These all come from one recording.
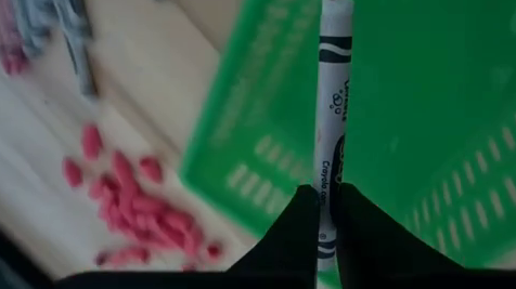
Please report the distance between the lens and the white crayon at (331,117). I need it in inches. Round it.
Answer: 4 in.
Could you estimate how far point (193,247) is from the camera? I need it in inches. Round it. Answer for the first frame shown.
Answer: 10 in.
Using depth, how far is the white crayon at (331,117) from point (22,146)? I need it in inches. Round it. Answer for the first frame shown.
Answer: 12 in.
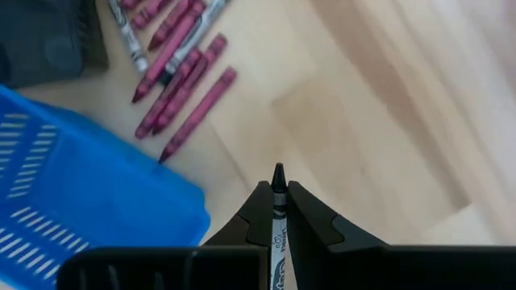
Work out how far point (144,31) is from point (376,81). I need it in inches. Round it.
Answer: 7 in.
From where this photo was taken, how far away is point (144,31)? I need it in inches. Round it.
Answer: 8 in.
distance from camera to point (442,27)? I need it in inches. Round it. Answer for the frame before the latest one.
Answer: 5 in.
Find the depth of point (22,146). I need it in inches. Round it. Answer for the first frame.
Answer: 13 in.
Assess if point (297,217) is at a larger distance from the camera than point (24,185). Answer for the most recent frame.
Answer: No.
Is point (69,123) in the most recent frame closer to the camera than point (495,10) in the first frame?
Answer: No.
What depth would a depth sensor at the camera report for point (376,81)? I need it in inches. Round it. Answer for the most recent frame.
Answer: 8 in.
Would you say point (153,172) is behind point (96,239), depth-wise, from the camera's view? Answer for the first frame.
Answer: No.
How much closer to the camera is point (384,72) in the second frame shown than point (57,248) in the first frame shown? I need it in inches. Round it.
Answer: 7 in.
